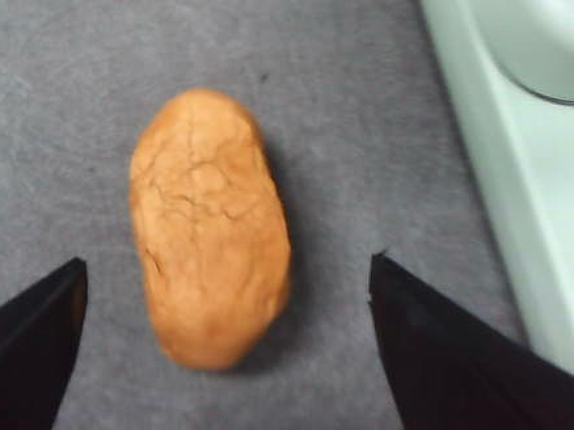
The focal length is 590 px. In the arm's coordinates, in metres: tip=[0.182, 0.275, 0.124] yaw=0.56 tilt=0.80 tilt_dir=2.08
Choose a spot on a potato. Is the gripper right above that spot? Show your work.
Potato: at (210, 231)
Where the gripper would land: (217, 314)
Error right in the picture ≈ -0.002 m
Error up in the picture ≈ 0.025 m
Picture right, in the arm's axes = (cos(yaw), sin(yaw)) = (cos(0.56), sin(0.56)) = (0.847, 0.531)
Picture up, in the arm's axes = (-sin(yaw), cos(yaw)) = (-0.531, 0.847)
Move = error right × picture right + error up × picture up = -0.002 × (0.847, 0.531) + 0.025 × (-0.531, 0.847) = (-0.015, 0.020) m
Goal = tip + move = (0.182, 0.275) + (-0.015, 0.020) = (0.167, 0.295) m
Length of the move = √((-0.015)² + 0.020²) = 0.025 m
Lined up (within 0.02 m)? 0.025 ≥ 0.02, so no
